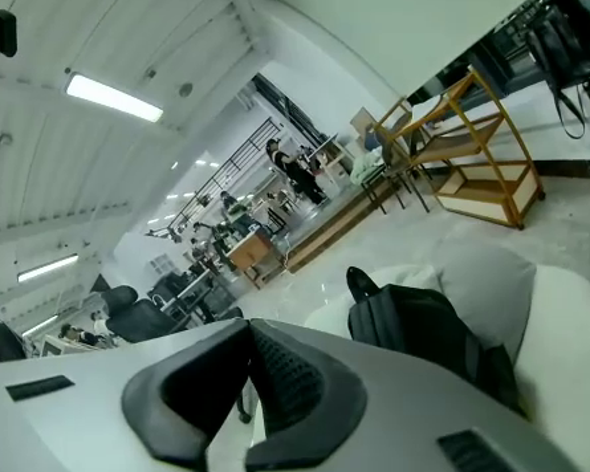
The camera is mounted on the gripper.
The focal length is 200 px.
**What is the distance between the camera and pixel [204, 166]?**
4.38 metres

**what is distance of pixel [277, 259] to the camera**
3.13 metres

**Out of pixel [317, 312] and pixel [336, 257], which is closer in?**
pixel [317, 312]

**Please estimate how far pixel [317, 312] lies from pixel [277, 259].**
2.52 metres

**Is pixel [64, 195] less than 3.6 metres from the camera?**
yep

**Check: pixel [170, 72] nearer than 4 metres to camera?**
yep

